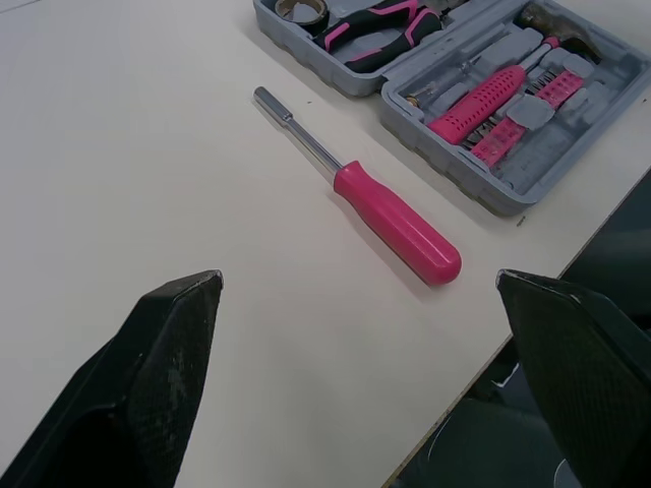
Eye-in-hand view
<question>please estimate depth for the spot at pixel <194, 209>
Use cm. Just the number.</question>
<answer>21.8</answer>
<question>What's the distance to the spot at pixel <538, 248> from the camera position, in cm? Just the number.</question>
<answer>22.6</answer>
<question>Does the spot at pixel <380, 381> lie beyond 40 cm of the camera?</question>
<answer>no</answer>
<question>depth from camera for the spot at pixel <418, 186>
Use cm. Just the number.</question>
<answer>24.1</answer>
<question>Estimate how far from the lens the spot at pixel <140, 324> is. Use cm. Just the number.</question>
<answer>6.7</answer>
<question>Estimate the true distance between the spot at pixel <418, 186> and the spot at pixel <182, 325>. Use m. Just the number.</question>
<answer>0.193</answer>
